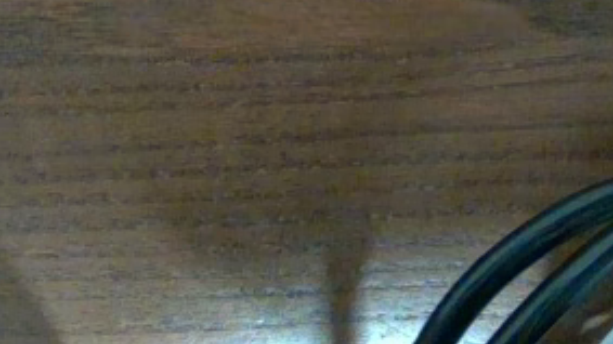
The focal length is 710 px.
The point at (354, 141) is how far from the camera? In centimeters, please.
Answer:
9.9 cm or so.
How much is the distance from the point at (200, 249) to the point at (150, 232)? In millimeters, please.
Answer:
Estimated: 7 mm.
